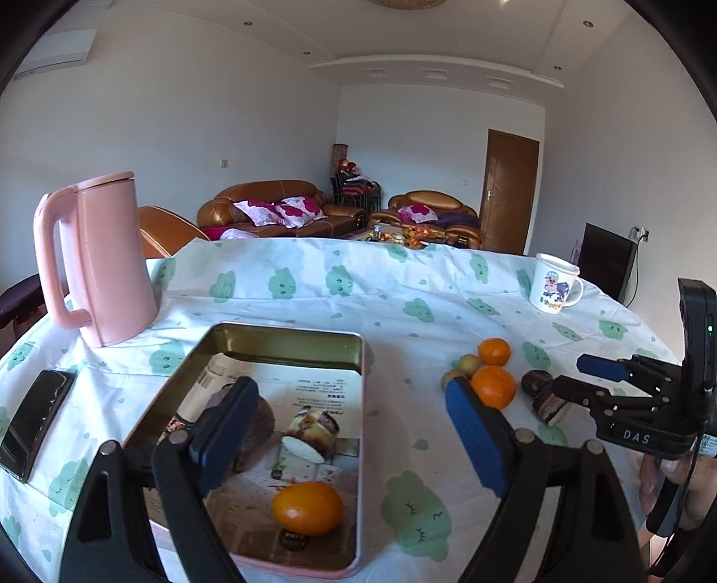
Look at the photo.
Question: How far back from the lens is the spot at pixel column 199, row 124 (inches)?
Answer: 77

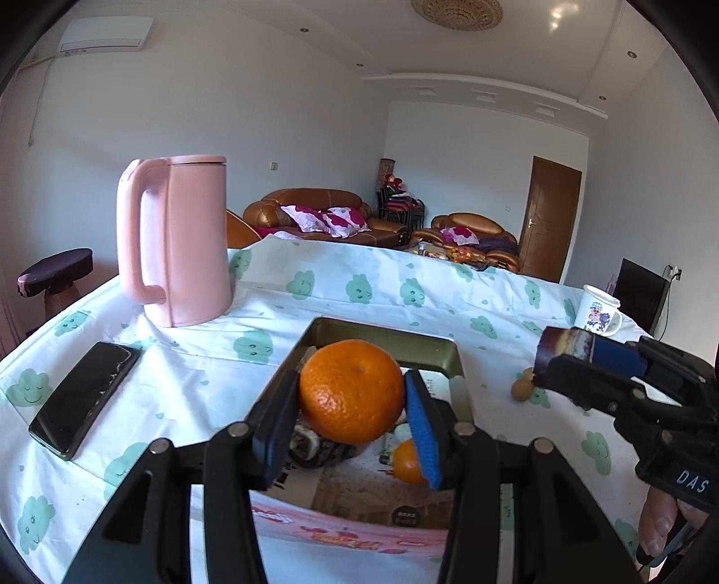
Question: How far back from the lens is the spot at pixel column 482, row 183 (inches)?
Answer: 148

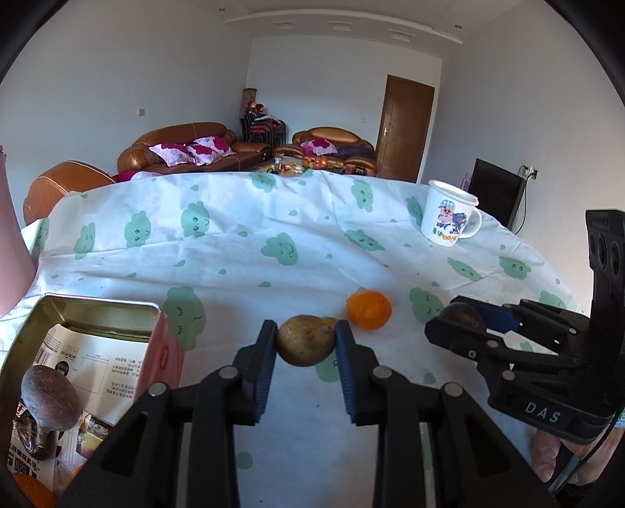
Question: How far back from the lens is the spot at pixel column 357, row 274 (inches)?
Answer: 10

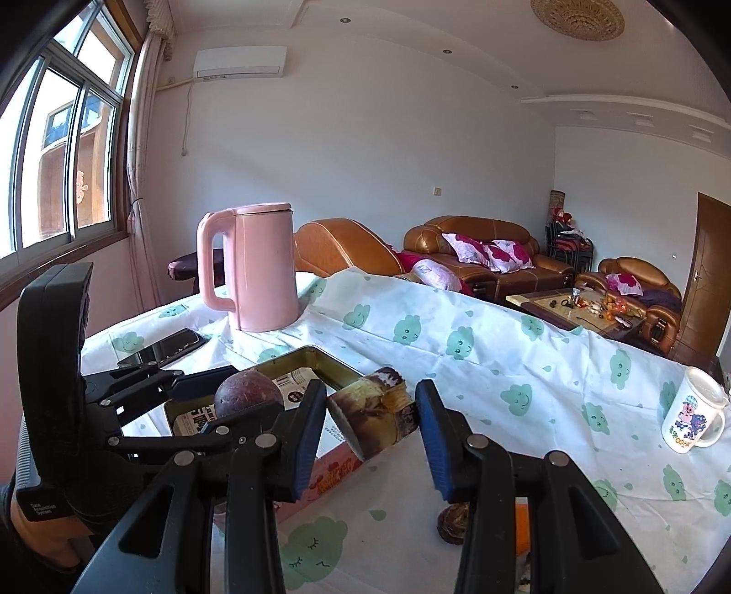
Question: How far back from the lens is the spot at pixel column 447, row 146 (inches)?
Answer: 104

